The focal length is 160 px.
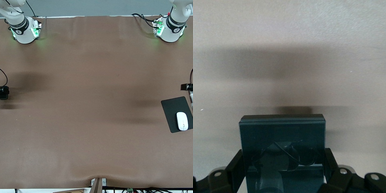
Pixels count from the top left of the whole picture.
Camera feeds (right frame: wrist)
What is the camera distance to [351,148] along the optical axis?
168mm

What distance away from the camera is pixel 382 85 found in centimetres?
14.2

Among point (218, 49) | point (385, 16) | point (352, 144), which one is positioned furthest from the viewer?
point (352, 144)

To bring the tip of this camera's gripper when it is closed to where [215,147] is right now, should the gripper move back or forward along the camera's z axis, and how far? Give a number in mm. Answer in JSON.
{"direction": "forward", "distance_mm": 23}

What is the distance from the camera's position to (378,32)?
5.00 inches

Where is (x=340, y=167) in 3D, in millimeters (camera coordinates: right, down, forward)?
(40, 55, 119)

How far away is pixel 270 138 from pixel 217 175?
46 mm

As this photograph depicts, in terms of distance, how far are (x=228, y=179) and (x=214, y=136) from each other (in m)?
0.09

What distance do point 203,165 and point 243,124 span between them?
114 mm

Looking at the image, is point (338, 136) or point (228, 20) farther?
point (338, 136)

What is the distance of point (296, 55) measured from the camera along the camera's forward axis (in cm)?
14.1

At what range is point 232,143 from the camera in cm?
18.1

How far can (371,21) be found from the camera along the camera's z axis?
12.5cm

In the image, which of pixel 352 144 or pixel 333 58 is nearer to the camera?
pixel 333 58

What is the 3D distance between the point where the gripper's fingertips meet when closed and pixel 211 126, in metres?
0.09

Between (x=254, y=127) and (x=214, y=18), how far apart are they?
10.1 centimetres

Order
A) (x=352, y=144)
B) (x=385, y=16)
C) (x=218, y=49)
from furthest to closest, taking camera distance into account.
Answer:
1. (x=352, y=144)
2. (x=218, y=49)
3. (x=385, y=16)

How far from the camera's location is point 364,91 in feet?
0.48

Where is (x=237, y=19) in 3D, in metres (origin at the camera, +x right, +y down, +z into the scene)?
(-0.045, -0.066, 0.135)

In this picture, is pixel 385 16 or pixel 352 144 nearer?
pixel 385 16

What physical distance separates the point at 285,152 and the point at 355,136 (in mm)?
79

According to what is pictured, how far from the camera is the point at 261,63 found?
0.15m

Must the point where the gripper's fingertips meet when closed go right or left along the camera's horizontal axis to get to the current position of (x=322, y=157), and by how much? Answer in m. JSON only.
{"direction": "right", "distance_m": 0.033}

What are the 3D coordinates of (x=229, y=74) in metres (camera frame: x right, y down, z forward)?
(-0.058, -0.021, 0.153)

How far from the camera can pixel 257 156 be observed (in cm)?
14.0

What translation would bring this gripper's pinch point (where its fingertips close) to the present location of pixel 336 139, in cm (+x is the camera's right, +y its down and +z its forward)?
(5.6, -1.3, 0.3)

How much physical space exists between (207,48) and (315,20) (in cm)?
10.1
